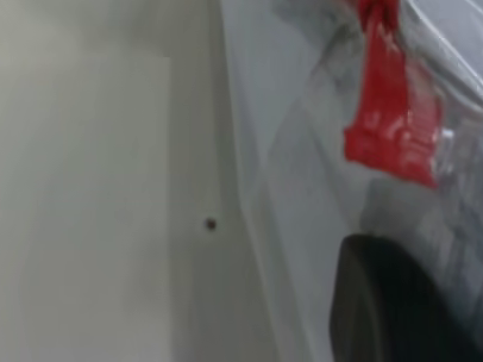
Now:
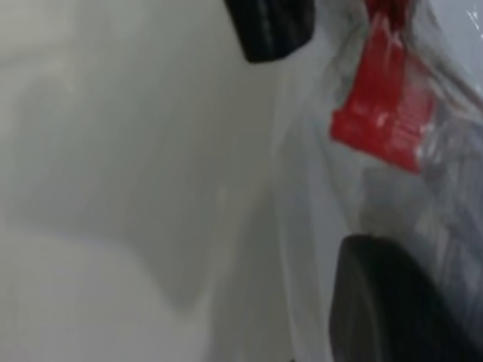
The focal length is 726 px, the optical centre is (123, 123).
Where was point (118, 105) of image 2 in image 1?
[70, 7]
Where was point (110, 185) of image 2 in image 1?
[59, 72]
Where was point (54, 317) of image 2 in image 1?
[2, 178]
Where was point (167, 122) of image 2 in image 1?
[113, 23]
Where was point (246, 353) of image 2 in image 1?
[172, 212]
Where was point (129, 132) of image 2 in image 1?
[78, 30]
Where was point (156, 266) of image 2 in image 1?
[97, 140]
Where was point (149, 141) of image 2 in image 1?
[96, 38]
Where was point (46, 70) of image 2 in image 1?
out of view
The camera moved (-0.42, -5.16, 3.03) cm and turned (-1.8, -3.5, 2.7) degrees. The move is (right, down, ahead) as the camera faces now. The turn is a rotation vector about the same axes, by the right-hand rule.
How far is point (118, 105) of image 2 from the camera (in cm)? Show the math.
Same point in image 1: (70, 7)
Lens distortion: small
With the camera's turn undone = (70, 7) rotated by (1.8, 3.5, -2.7) degrees = (108, -15)
Shift in y = -15 - 105 = -120 px
Pixels from centre = -15 - 123 = -138 px
Depth = (focal length · move down - pixels from centre · move ahead) / shift = (726 · (-5.16) - (-138) · 3.03) / (-120) = (-3746.16 - (-418.14)) / (-120) = -3328.02 / (-120) = 27.7 cm
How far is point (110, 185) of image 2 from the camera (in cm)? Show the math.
Same point in image 1: (59, 72)
Lens distortion: small
With the camera's turn undone = (59, 72) rotated by (1.8, 3.5, -2.7) degrees = (101, 51)
Shift in y = 51 - 185 = -134 px
Pixels from centre = 51 - 123 = -72 px
Depth = (focal length · move down - pixels from centre · move ahead) / shift = (726 · (-5.16) - (-72) · 3.03) / (-134) = (-3746.16 - (-218.16)) / (-134) = -3528 / (-134) = 26.3 cm
